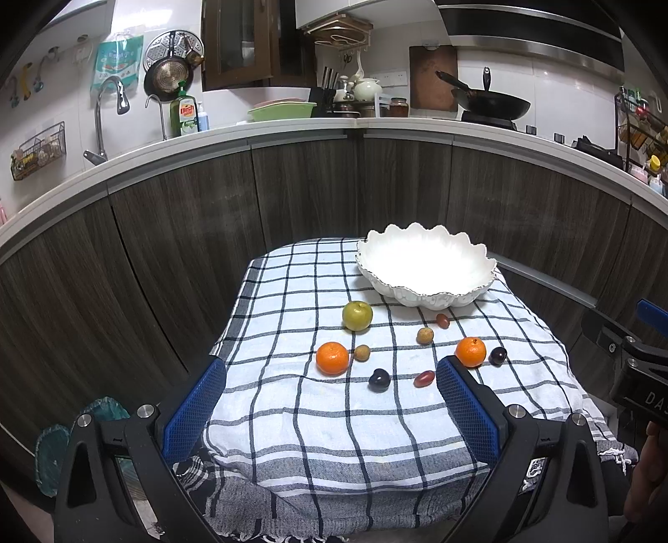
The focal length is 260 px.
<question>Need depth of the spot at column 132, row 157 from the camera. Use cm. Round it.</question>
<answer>Approximately 38 cm</answer>
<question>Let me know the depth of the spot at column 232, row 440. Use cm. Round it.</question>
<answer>Approximately 24 cm</answer>
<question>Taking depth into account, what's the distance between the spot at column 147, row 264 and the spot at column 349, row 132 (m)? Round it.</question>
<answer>Approximately 0.80 m</answer>
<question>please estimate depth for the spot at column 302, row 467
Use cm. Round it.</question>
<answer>Approximately 22 cm</answer>
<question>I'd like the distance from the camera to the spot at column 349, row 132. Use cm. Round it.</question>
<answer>Approximately 83 cm</answer>
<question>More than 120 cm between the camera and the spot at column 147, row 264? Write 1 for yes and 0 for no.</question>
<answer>0</answer>
